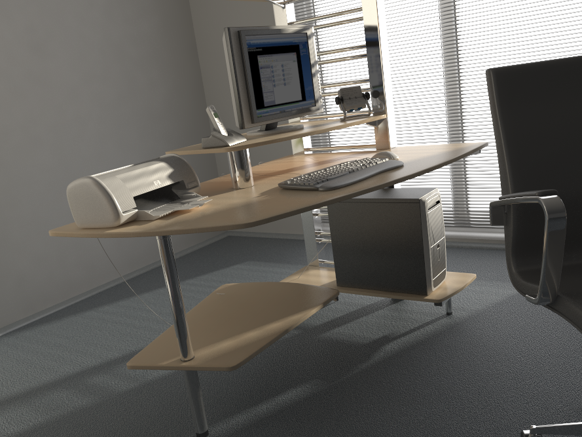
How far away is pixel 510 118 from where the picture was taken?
156 centimetres

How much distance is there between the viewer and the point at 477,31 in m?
3.17

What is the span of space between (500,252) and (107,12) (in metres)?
2.76

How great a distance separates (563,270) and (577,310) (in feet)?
1.22

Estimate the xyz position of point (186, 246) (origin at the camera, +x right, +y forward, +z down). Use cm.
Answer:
(-75, 419, 20)

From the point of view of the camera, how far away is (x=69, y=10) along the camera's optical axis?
11.1 feet

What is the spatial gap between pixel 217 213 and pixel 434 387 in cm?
97

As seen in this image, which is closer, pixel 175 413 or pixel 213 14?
pixel 175 413

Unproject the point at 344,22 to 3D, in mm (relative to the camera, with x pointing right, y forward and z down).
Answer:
(241, 2622, -877)

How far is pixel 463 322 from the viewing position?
2.46m

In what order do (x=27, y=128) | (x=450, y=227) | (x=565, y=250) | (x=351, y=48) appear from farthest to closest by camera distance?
(x=450, y=227), (x=27, y=128), (x=351, y=48), (x=565, y=250)

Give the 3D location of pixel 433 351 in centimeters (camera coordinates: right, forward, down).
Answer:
(55, 225, 52)

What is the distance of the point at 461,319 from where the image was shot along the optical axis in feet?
8.20

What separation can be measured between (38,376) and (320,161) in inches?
60.6

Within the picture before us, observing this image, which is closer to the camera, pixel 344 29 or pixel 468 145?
pixel 468 145

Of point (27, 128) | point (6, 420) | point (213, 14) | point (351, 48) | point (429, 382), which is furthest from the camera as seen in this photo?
point (213, 14)

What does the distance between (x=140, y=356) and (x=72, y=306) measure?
1.64 metres

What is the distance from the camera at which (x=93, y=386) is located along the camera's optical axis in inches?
92.5

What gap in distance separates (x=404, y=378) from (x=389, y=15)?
91.7 inches

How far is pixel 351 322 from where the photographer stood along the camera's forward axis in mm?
2620

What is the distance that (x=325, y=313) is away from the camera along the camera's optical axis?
9.07 feet

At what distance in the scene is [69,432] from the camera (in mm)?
2039

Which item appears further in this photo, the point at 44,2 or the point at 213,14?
the point at 213,14
